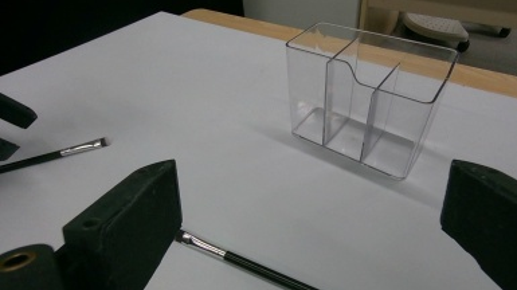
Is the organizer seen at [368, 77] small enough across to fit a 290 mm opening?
yep
